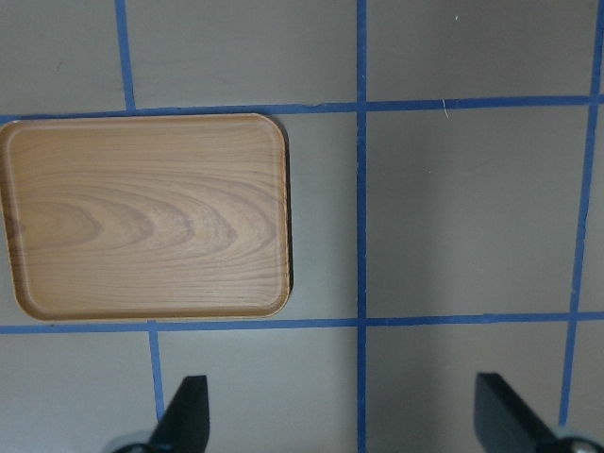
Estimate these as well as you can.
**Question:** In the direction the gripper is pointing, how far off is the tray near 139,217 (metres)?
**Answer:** ~0.326 meters

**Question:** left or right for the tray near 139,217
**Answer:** Left

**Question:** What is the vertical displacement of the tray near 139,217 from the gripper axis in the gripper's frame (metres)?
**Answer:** Up by 0.035 meters

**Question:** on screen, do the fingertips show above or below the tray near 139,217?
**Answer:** Below

